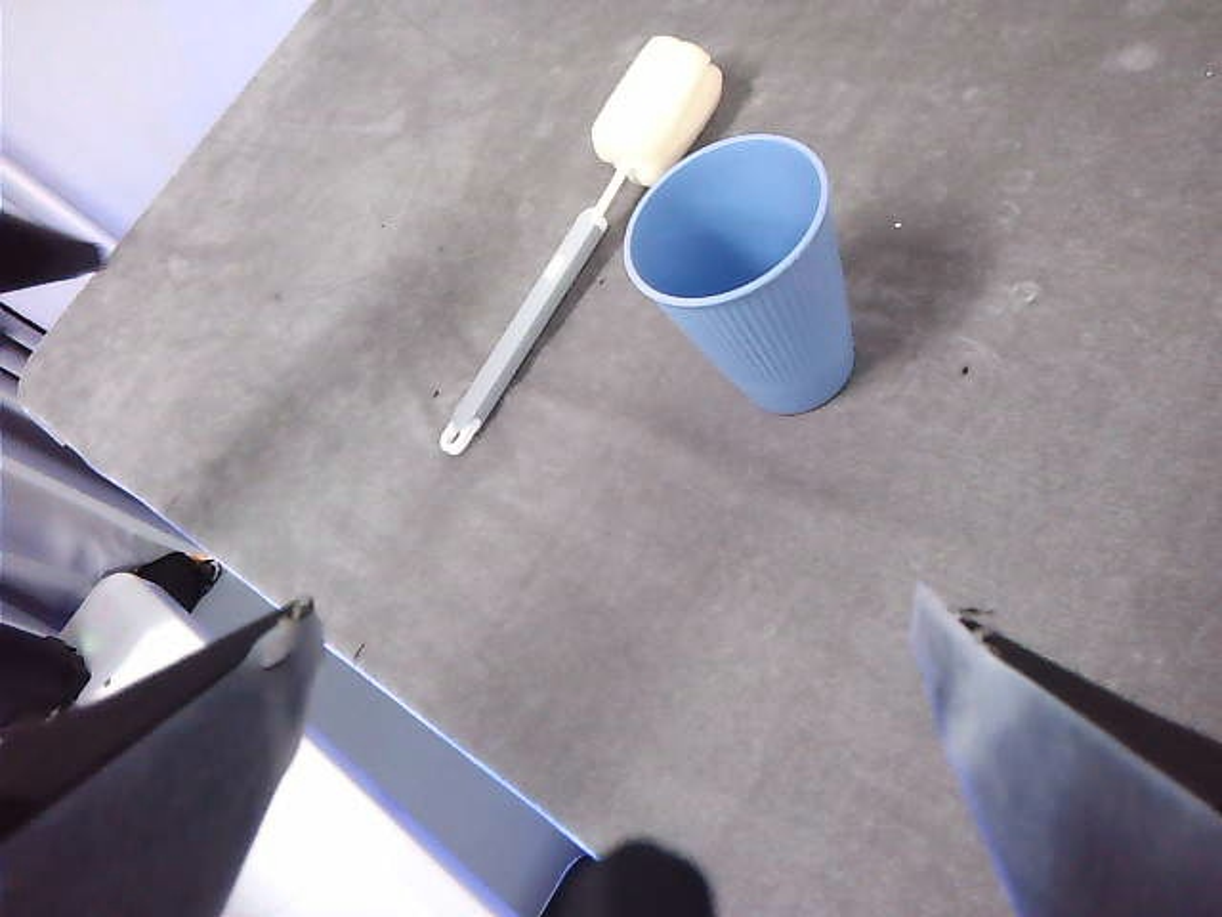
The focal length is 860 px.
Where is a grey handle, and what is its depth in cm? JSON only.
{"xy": [493, 377], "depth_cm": 49.4}
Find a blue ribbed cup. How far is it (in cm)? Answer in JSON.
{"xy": [732, 249], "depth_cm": 38.8}
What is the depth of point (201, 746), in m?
0.097
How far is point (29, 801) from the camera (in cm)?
7.3
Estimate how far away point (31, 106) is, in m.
1.164
